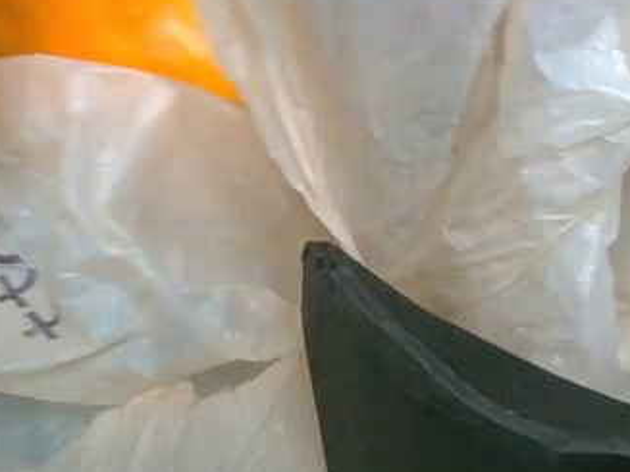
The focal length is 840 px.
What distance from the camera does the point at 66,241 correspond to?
152 mm

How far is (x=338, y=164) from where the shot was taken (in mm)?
138

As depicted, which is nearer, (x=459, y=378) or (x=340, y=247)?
(x=459, y=378)

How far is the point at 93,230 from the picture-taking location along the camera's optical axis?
15.1cm

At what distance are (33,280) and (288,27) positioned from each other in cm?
6.9

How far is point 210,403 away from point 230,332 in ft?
0.09

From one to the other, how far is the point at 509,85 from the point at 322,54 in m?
0.03

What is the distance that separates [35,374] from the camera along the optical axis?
16.0cm

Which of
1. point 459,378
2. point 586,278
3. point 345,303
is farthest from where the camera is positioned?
point 586,278

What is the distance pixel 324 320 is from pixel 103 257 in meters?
0.05

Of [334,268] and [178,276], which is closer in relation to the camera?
[334,268]

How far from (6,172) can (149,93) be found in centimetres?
3.1

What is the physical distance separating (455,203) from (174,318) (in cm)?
5.6

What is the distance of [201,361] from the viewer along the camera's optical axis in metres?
0.17

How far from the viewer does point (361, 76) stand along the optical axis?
131 mm

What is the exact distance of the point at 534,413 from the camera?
8.1 cm

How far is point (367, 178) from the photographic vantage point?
5.43 inches

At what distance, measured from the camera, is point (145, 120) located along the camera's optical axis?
0.496 feet

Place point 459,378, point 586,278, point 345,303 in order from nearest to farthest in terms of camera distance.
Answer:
point 459,378 → point 345,303 → point 586,278

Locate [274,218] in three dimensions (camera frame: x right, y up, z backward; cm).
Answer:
(-0.8, 0.3, -16.3)

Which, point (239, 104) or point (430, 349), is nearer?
point (430, 349)

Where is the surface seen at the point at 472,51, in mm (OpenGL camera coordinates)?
(23, 28, -129)

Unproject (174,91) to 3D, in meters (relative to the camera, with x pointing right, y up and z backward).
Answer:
(-0.026, 0.027, -0.152)
